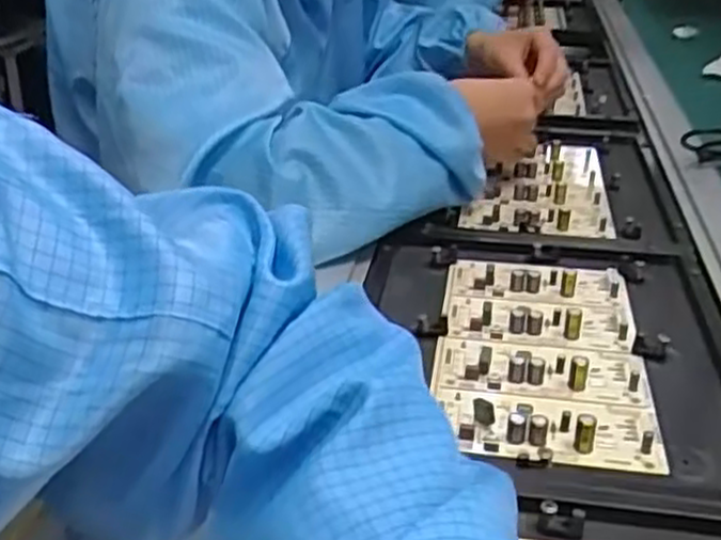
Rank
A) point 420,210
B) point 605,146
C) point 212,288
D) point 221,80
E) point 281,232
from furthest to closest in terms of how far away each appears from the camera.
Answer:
1. point 605,146
2. point 420,210
3. point 221,80
4. point 281,232
5. point 212,288

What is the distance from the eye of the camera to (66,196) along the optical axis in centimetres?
26.3

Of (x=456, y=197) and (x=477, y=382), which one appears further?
(x=456, y=197)

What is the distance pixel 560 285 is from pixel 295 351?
369 millimetres

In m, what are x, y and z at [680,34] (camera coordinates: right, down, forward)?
(0.584, -0.429, 1.530)

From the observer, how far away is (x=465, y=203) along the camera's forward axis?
2.456 feet

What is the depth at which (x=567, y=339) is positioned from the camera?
1.805 feet

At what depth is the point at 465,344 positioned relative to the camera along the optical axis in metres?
0.545

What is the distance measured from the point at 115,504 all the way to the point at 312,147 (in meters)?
0.388

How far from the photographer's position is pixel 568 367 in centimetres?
51.1

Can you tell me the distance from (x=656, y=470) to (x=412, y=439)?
0.223 metres

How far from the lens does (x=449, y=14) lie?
3.715 ft

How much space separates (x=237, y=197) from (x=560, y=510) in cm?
21.3

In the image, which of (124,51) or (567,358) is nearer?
(567,358)

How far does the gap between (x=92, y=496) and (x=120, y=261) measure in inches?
3.65

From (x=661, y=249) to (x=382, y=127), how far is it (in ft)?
0.790

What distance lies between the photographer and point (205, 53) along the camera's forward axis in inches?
24.80

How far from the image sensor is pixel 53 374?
0.243 metres

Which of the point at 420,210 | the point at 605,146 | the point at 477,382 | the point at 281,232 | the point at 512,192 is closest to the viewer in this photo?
the point at 281,232

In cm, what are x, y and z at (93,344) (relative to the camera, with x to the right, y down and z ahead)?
(-8.1, 2.2, 25.0)

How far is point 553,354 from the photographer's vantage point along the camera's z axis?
52.6 cm

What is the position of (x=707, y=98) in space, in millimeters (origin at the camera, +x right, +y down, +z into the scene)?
(506, -250, 1226)

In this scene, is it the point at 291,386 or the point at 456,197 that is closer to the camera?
the point at 291,386
